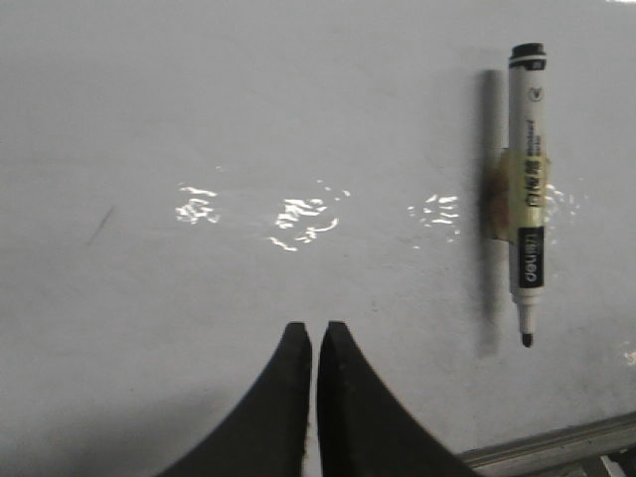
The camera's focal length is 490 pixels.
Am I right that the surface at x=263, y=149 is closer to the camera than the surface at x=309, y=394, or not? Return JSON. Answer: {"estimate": false}
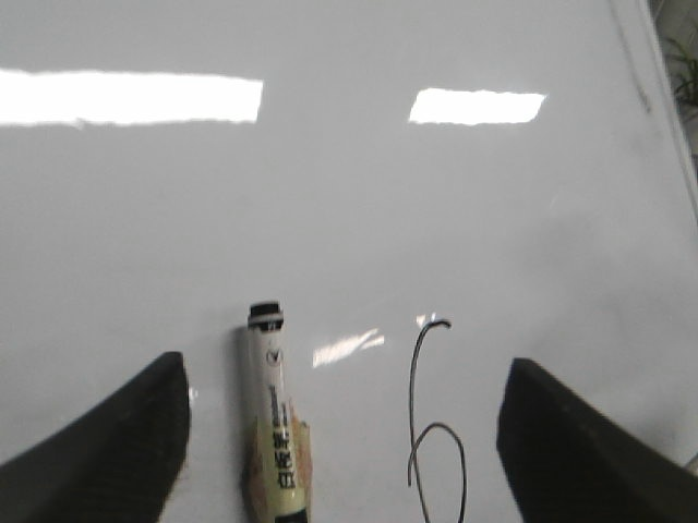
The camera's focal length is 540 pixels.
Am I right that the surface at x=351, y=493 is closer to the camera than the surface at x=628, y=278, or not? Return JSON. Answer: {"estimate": true}
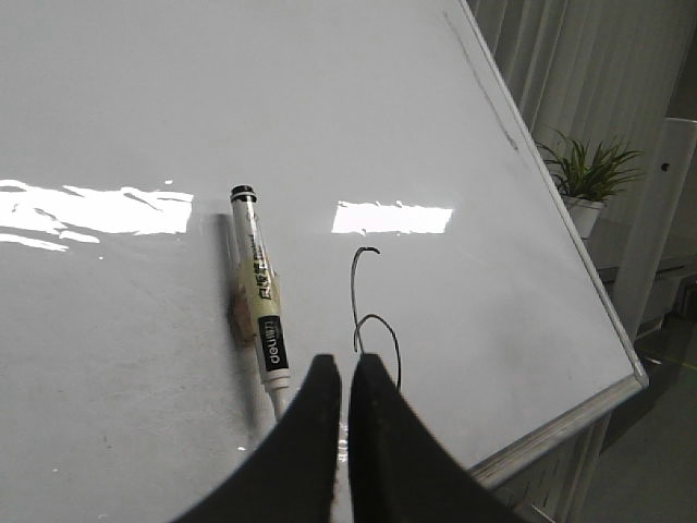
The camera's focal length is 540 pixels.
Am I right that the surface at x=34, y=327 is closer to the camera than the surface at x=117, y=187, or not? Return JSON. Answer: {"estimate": true}
